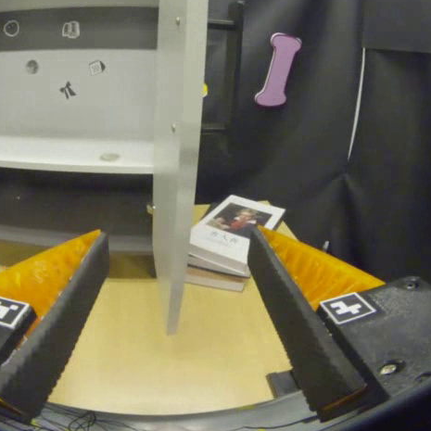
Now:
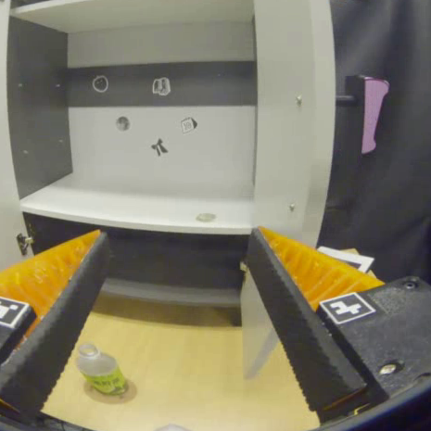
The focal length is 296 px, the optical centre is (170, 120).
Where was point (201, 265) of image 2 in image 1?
[111, 211]
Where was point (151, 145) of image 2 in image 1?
[60, 88]
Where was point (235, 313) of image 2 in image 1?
[149, 263]
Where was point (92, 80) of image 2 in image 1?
[3, 24]
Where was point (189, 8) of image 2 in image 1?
out of view
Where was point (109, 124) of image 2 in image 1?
[19, 68]
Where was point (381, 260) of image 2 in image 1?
[294, 213]
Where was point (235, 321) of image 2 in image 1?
[150, 271]
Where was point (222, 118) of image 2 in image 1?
[130, 61]
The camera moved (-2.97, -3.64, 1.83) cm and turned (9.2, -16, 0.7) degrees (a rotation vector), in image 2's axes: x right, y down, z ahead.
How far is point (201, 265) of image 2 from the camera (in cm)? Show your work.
Match in image 1: (111, 211)
Lens distortion: too large to triangulate
Estimated depth ≈ 67.9 cm
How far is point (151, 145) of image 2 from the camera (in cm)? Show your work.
Match in image 1: (60, 88)
Lens distortion: too large to triangulate
Estimated depth ≈ 75.7 cm
